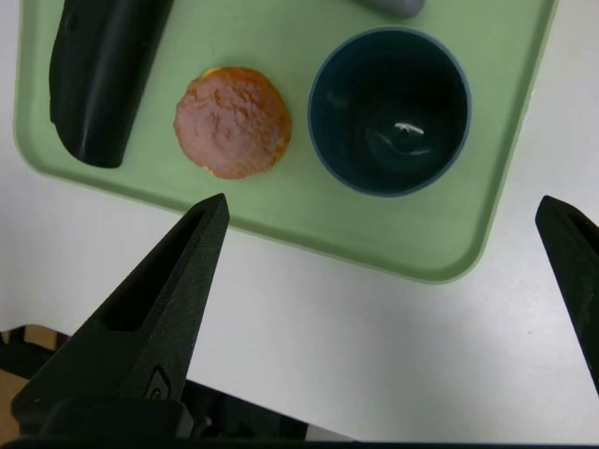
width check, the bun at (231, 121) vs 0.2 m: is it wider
No.
